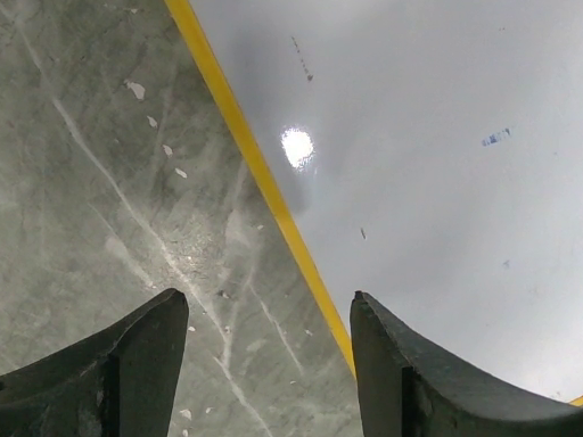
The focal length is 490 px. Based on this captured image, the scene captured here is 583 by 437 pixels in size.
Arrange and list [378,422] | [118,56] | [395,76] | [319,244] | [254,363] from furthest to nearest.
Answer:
[254,363] > [319,244] > [395,76] > [118,56] > [378,422]

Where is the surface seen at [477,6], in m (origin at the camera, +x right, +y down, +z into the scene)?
(0.060, -0.068, 0.161)

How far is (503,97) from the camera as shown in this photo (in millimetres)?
179

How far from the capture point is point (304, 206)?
0.596 feet

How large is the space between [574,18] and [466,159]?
58mm

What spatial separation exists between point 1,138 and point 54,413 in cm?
11.4

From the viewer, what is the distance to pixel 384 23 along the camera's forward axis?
158 mm

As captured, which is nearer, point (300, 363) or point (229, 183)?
point (229, 183)

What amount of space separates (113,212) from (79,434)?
0.106 meters

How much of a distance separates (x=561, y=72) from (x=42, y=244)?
0.634ft

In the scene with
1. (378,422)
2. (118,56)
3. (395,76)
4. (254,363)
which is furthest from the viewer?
(254,363)

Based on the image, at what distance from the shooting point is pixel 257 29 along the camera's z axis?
0.150 m

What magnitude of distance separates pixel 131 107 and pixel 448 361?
118mm

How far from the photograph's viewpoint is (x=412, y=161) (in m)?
0.182

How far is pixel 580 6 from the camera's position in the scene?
0.169 meters

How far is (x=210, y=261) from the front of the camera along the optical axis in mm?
185

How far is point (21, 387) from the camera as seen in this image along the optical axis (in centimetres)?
7.4

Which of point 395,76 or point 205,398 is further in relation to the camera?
point 205,398

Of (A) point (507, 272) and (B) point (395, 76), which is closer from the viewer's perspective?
(B) point (395, 76)

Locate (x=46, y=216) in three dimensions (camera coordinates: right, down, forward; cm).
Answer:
(-8.2, -0.1, 16.3)

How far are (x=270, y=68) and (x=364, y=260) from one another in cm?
8.5

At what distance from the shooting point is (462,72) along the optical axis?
0.171 meters

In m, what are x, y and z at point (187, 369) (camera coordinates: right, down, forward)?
(-0.045, 0.065, 0.207)
